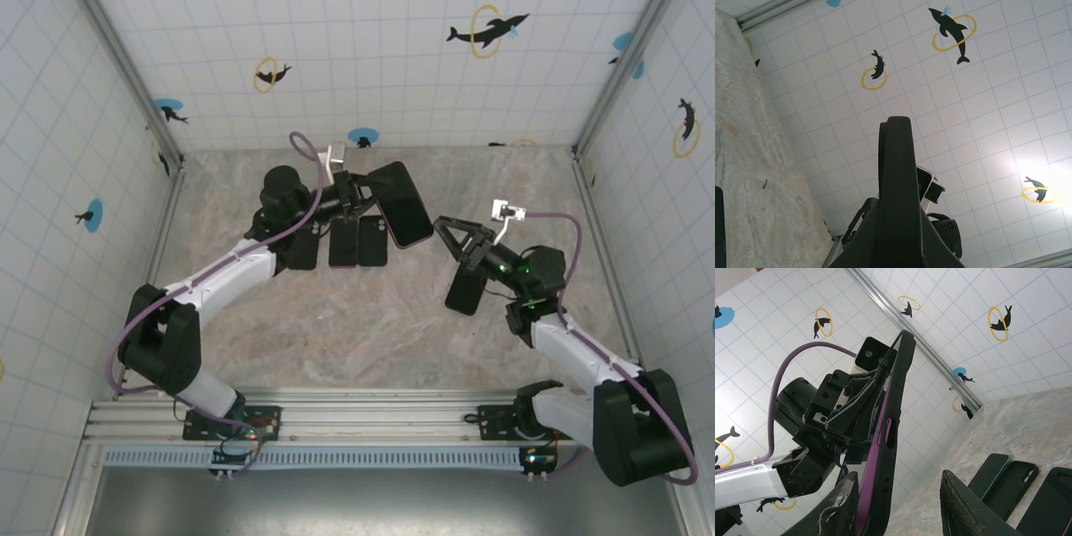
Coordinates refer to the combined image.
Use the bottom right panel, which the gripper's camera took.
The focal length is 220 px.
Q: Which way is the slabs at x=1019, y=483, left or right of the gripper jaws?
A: right
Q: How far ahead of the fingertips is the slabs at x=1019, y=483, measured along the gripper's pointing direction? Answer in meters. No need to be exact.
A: 0.25
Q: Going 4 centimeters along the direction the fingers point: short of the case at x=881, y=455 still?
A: no
